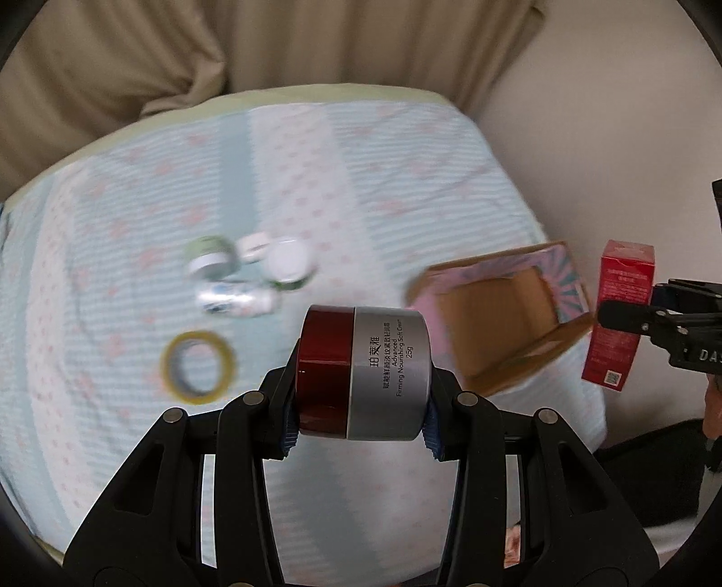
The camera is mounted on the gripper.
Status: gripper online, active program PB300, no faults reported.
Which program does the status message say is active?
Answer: The active program is PB300.
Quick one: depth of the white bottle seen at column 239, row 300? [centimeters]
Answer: 35.5
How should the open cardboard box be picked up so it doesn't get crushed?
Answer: Grip one of its side walls gently, without squeezing hard, since cardboard bends easily.
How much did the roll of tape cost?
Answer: I can't tell from the photo.
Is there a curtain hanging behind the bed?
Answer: Yes, a brownish curtain hangs behind the bed.
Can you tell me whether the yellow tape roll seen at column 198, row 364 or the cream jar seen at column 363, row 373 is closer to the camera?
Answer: cream jar
